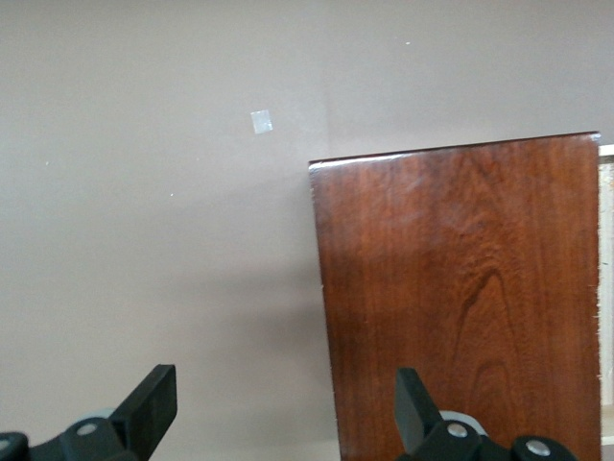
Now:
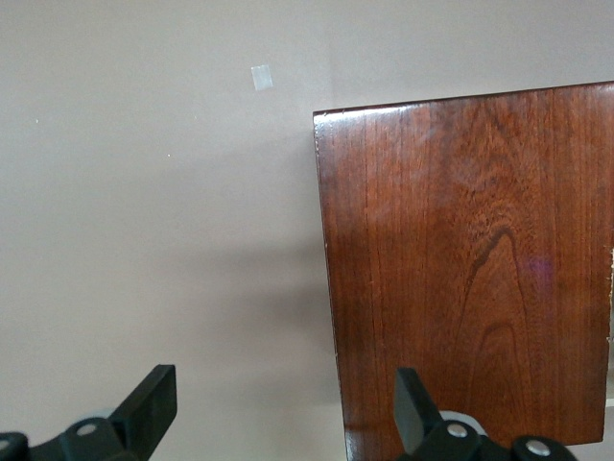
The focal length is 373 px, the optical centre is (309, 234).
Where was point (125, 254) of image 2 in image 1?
[126, 290]
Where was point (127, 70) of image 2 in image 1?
[133, 115]
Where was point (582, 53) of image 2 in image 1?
[563, 98]
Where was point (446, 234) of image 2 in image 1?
[437, 275]
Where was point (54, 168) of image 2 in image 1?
[60, 207]
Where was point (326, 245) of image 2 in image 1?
[323, 286]
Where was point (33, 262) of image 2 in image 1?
[35, 298]
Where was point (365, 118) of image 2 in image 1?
[357, 167]
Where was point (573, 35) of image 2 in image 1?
[553, 82]
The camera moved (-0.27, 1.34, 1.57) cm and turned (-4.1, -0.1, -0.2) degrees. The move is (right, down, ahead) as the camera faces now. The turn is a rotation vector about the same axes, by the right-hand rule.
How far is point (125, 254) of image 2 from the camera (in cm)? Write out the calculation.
Match in image 1: (126, 290)
Lens distortion: small
With the camera's turn undone = (126, 290) rotated by (4.1, 0.1, 0.2) degrees = (128, 262)
Shift in y = 262 - 254 = 8 px, too small to triangulate
Depth ≈ 54.4 cm
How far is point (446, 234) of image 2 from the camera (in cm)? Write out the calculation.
Match in image 1: (437, 275)
Lens distortion: small
With the camera's turn undone = (437, 275) rotated by (4.1, 0.1, 0.2) degrees = (437, 249)
Shift in y = 249 - 234 = 15 px
Pixels from centre = 249 - 234 = 15 px
Depth = (focal length * move down - pixels from centre * move ahead) / shift = (373 * 1.34 - 15 * 1.57) / 15 = (499.82 - 23.55) / 15 = 476.27 / 15 = 31.8 cm
